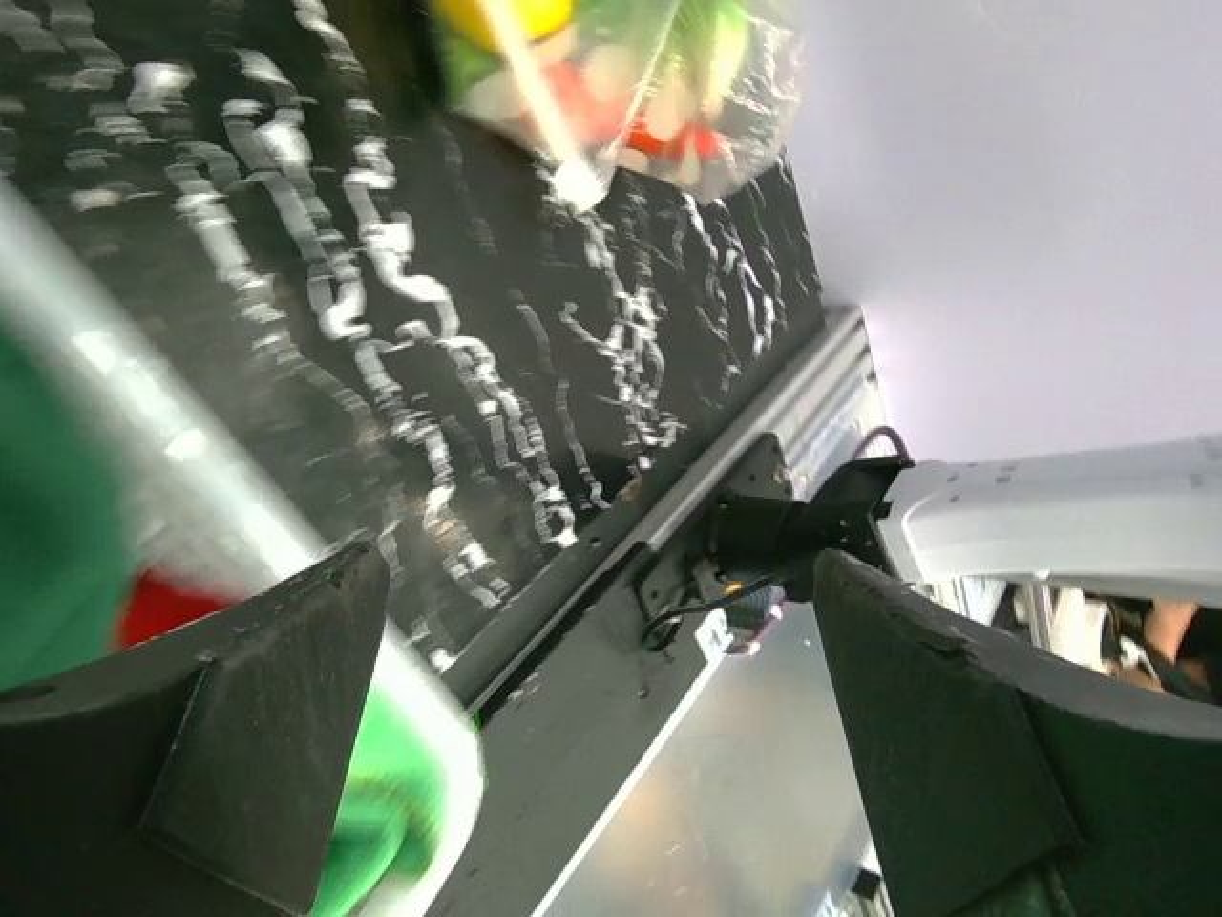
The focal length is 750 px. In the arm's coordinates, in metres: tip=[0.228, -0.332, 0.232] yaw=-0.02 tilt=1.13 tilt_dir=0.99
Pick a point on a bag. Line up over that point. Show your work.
Bag: pixel (632, 77)
Spot straight below the gripper: (196, 511)
Gap right in the image: about 0.170 m
Gap up in the image: about 0.215 m
Image right, in the arm's axes = (cos(yaw), sin(yaw)) = (cos(-0.02), sin(-0.02)) = (1.000, -0.020)
Image up, in the arm's axes = (-sin(yaw), cos(yaw)) = (0.020, 1.000)
Move = gap right * image right + gap up * image up = 0.170 * (1.000, -0.020) + 0.215 * (0.020, 1.000) = (0.174, 0.212) m
New position = tip + move = (0.228, -0.332) + (0.174, 0.212) = (0.402, -0.120) m
Length of the move = sqrt(0.174^2 + 0.212^2) = 0.274 m
Lined up before moving (within 0.02 m)? 0.274 >= 0.02, so no
